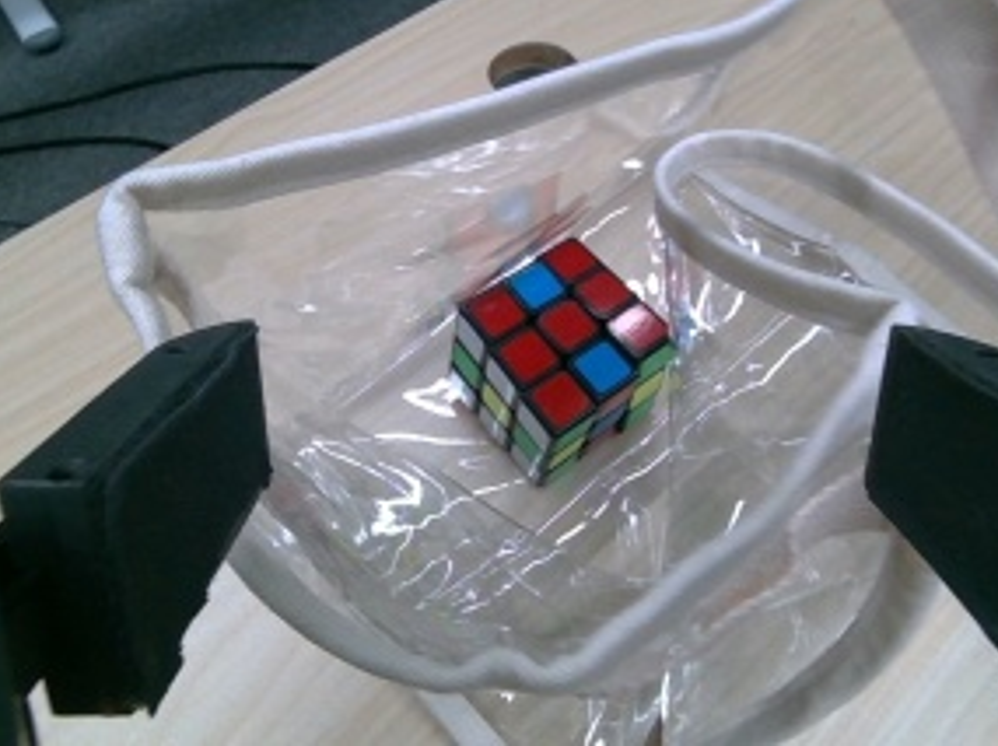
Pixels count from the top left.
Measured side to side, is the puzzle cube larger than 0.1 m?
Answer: No
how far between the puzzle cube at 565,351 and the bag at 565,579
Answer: Approx. 0.080 m
